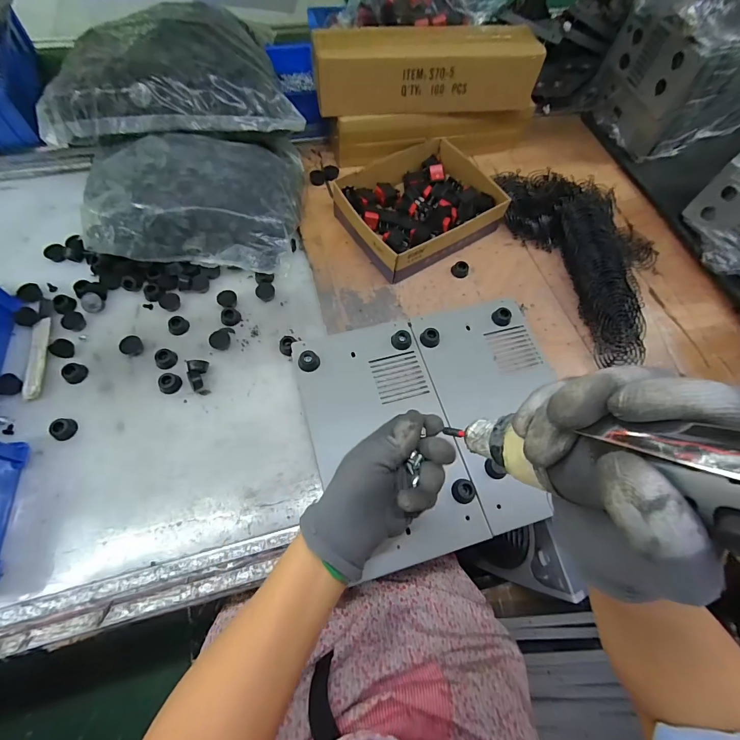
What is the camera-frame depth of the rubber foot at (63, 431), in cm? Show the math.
Edges: (48, 429), (78, 429)
Actual size across the line of sight ~ 3.4 cm
Size in pixels = 78 - 48 = 30 px
Focal length ~ 380 px
Depth = focal length * actual size / size in pixels = 380 * 3.4 / 30 = 43.1 cm
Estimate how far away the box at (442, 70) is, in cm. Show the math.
Edges: (314, 73), (541, 69)
Actual size across the line of sight ~ 32.6 cm
Size in pixels = sqrt((541 - 314)**2 + (73 - 69)**2) = 227 px
Depth = focal length * actual size / size in pixels = 380 * 32.6 / 227 = 54.6 cm
